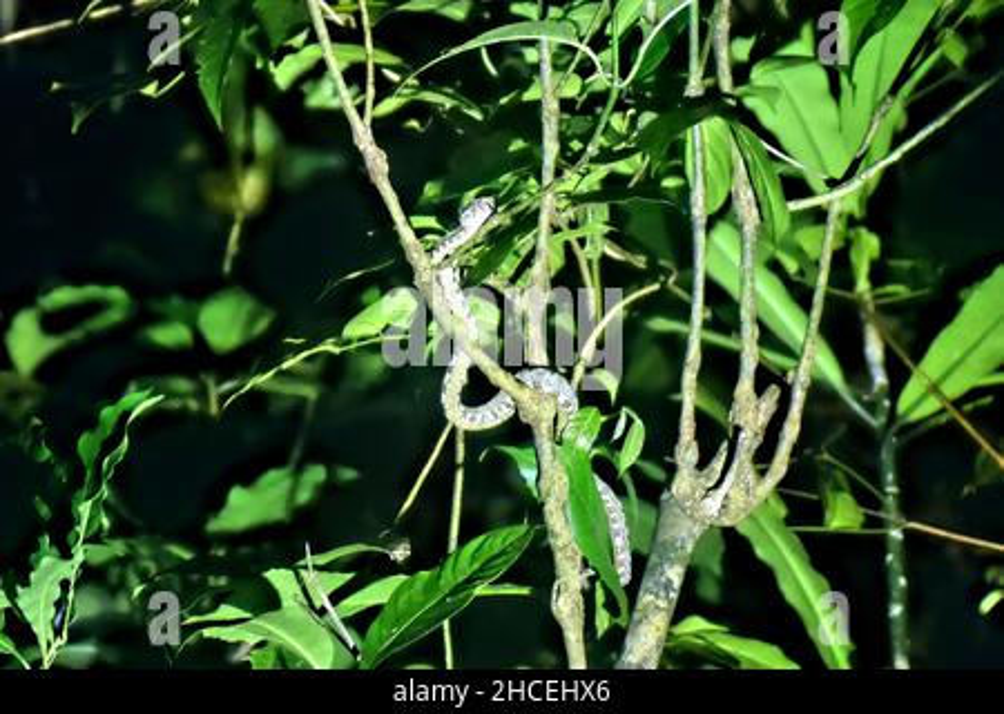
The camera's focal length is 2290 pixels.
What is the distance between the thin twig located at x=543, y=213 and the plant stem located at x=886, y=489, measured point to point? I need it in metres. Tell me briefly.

approx 0.52 m

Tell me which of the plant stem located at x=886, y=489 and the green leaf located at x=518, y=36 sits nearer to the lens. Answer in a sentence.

It's the green leaf.

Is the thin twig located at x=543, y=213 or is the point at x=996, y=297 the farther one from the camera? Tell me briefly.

The point at x=996, y=297, I'd say.

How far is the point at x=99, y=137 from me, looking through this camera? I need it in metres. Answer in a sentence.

The camera is 2.32 m from the point at x=99, y=137.

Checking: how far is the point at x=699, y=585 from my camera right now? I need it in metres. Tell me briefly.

Looks like 2.03 m.

